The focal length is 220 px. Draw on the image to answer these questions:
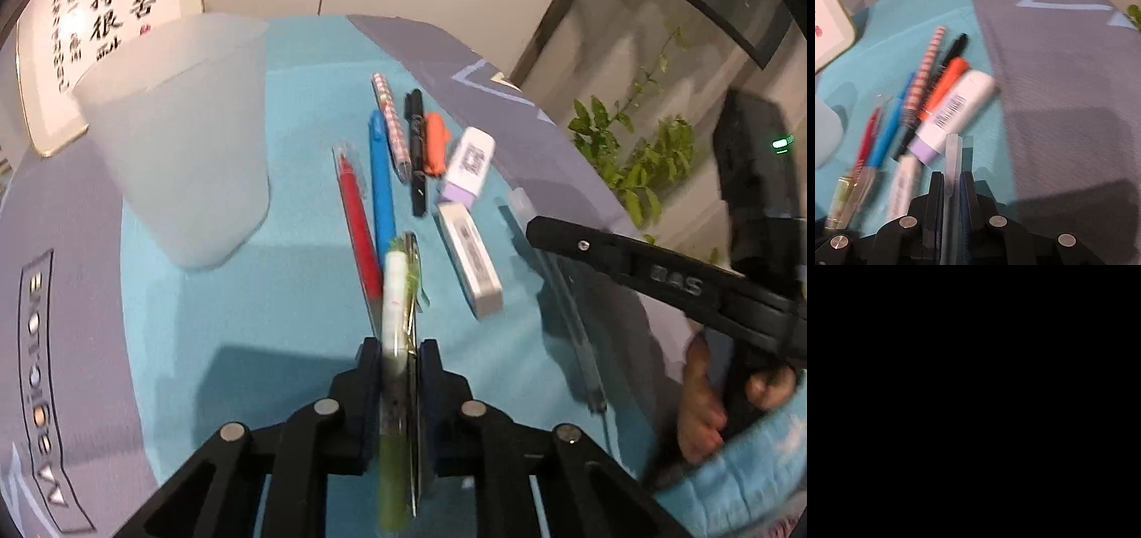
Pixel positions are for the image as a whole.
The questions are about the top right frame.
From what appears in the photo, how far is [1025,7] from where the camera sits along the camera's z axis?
0.21 metres

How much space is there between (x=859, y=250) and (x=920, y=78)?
159 millimetres

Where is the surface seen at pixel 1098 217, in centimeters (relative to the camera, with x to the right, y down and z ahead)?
(6.9, 4.8, 10.8)

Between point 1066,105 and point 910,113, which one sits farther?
point 910,113

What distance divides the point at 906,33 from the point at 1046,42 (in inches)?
6.93

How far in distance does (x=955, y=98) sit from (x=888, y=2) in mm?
324

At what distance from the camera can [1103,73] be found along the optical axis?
0.15 meters

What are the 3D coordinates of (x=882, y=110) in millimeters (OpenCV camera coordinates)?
(-91, -21, 200)

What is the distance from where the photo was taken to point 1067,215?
4.50 inches

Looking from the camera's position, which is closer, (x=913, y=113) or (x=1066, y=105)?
(x=1066, y=105)

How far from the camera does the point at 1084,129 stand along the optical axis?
0.447ft

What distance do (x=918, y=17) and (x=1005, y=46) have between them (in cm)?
15.2

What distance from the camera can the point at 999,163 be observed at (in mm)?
143

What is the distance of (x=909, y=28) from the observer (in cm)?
26.3

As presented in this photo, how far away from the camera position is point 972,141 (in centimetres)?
15.6

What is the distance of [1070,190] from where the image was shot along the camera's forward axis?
12.1 centimetres

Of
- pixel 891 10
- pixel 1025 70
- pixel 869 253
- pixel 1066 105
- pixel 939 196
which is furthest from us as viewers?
pixel 891 10
